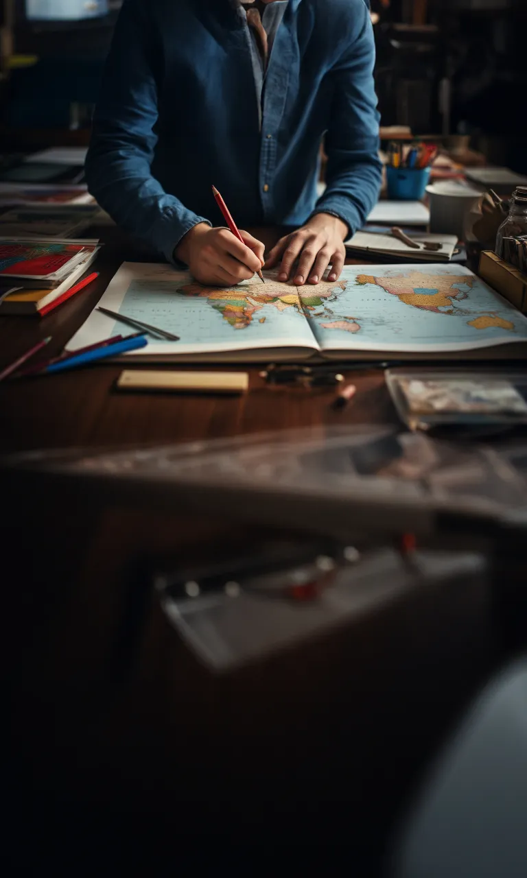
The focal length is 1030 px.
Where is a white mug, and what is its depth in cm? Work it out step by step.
Pixel: (451, 206)
Opposite edges: (446, 234), (454, 181)
Apparent size = √((454 - 446)² + (234 - 181)²) = 54 px
Real size ≈ 9.4 cm
Depth = focal length · real size / apparent size = 1030 · 9.4 / 54 = 179.3 cm
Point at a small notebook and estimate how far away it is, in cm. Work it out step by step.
Pixel: (401, 247)
Opposite edges: (345, 242), (455, 248)
Apparent size = √((455 - 345)² + (248 - 242)²) = 110 px
Real size ≈ 18.2 cm
Depth = focal length · real size / apparent size = 1030 · 18.2 / 110 = 170.4 cm
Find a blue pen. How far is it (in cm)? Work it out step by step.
Pixel: (99, 354)
Opposite edges: (41, 372), (147, 339)
Apparent size = √((147 - 41)² + (372 - 339)²) = 111 px
Real size ≈ 13.4 cm
Depth = focal length · real size / apparent size = 1030 · 13.4 / 111 = 124.3 cm
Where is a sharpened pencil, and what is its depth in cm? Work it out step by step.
Pixel: (231, 223)
Opposite edges: (213, 186), (263, 282)
Apparent size = √((263 - 213)² + (282 - 186)²) = 108 px
Real size ≈ 15.6 cm
Depth = focal length · real size / apparent size = 1030 · 15.6 / 108 = 148.8 cm
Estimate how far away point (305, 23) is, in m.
1.80
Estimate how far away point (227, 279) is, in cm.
145.0
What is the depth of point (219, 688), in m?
0.91
